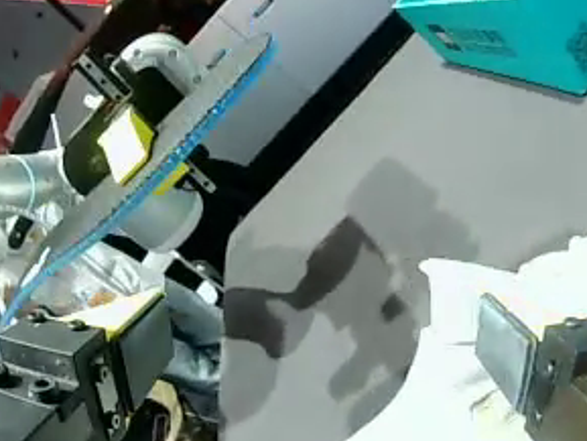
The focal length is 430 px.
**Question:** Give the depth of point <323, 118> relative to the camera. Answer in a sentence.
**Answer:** The camera is 2612 millimetres from point <323, 118>.

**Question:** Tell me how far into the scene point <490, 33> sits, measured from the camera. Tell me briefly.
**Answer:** Approximately 425 millimetres.

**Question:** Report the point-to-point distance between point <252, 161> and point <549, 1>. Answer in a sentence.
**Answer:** It comes to 2445 millimetres.

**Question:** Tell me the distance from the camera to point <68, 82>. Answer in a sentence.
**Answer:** I'd say 2412 millimetres.

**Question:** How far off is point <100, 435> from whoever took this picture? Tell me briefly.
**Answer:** 75 millimetres from the camera.

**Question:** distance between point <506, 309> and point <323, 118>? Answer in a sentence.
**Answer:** I get 2601 millimetres.

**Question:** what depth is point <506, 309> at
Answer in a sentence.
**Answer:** It's 97 millimetres away.

